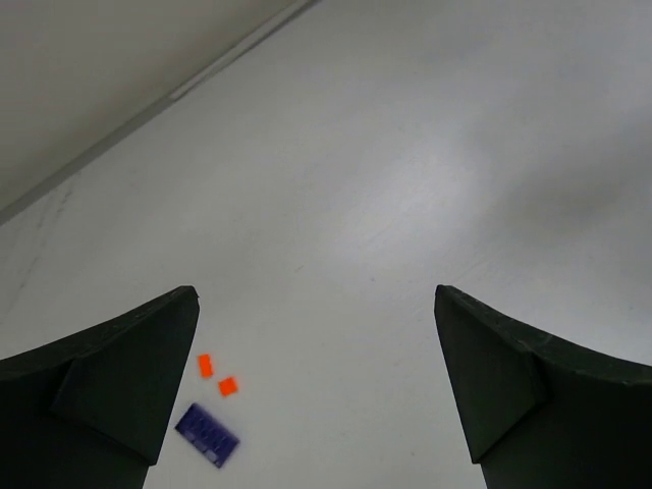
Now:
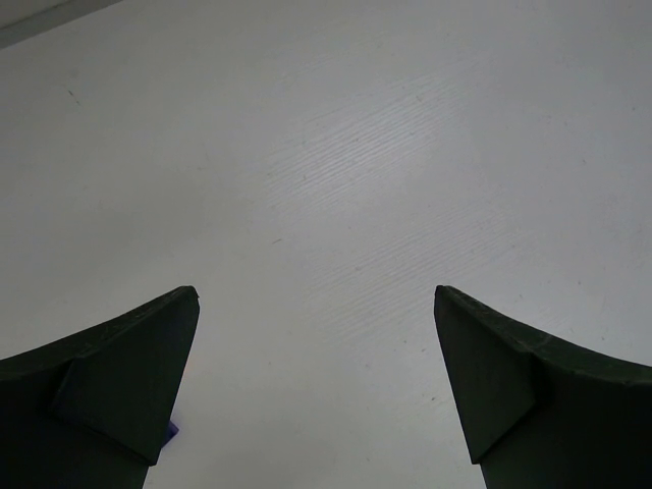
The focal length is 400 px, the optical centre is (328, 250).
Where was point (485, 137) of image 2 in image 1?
[465, 147]
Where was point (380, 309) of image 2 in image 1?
[398, 312]
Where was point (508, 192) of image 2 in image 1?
[497, 188]
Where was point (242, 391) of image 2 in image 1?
[288, 402]
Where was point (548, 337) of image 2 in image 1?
on the gripper
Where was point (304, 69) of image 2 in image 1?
[300, 129]
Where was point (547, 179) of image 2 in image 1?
[533, 170]
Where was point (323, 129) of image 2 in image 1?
[323, 171]
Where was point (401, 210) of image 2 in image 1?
[401, 223]
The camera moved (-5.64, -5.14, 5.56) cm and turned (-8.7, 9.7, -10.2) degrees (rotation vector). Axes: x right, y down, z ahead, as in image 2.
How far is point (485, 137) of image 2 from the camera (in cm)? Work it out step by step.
In image 1: (465, 147)
Lens distortion: small
Corrected for the turn = (465, 147) rotated by (8.7, -9.7, 10.2) degrees = (419, 106)
Parallax in x = 419 - 485 = -66 px
Pixels from centre = 419 - 328 = 91 px
Depth = (focal length * move right - pixels from centre * move ahead) / parallax = (400 * (-5.64) - 91 * 5.56) / (-66) = (-2256 - 505.96) / (-66) = -2761.96 / (-66) = 41.8 cm
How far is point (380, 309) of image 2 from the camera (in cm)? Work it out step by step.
In image 1: (398, 312)
Lens distortion: small
Corrected for the turn = (398, 312) rotated by (8.7, -9.7, 10.2) degrees = (323, 256)
Parallax in x = 323 - 380 = -57 px
Pixels from centre = 323 - 328 = -5 px
Depth = (focal length * move right - pixels from centre * move ahead) / parallax = (400 * (-5.64) - (-5) * 5.56) / (-57) = (-2256 - (-27.8)) / (-57) = -2228.2 / (-57) = 39.1 cm
